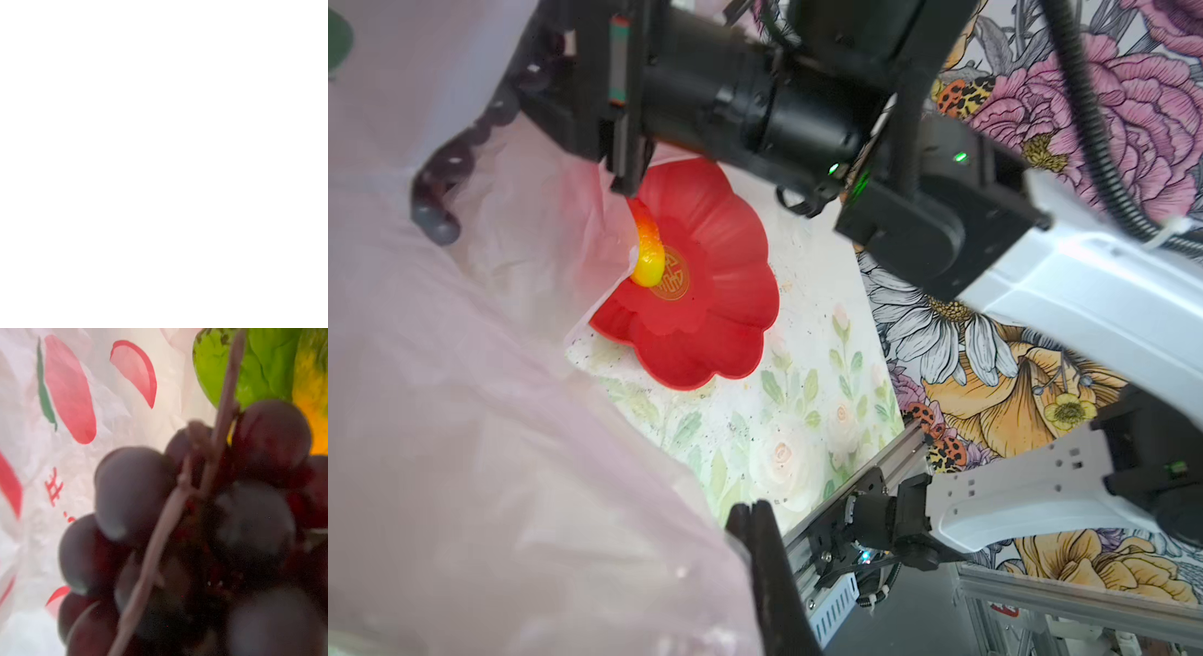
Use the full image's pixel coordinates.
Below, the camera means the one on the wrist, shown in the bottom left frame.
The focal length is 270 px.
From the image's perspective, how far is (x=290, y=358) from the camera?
0.133 m

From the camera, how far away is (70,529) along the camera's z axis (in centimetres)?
7.6

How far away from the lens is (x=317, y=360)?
11.7 cm

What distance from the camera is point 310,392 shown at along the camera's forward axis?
0.121 meters

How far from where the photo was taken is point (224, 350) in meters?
0.140

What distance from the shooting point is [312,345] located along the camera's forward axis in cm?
11.8

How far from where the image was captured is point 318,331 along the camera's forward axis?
0.375 feet

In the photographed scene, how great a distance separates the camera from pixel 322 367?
11.6 centimetres
